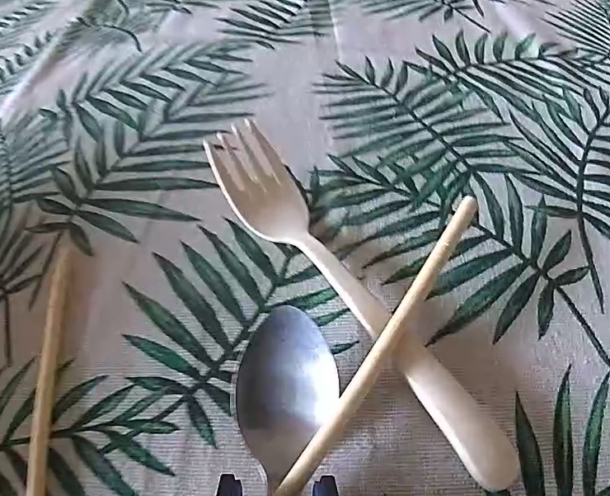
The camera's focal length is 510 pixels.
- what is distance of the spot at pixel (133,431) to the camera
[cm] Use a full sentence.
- From where the picture was taken, the spot at pixel (133,431) is about 14.0 centimeters away.
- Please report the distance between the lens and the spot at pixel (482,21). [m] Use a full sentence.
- Looking through the camera, the spot at pixel (482,21) is about 0.280 meters away.
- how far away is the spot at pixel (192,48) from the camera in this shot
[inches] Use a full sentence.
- The camera is separated from the spot at pixel (192,48) by 11.2 inches.
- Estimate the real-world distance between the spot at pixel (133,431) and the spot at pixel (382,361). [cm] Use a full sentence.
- A string stretched from the spot at pixel (133,431) to the spot at pixel (382,361) would measure 7.7 centimeters.
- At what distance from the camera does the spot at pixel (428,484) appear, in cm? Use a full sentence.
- The spot at pixel (428,484) sits 12.2 centimeters from the camera.
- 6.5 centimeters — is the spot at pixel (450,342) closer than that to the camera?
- no
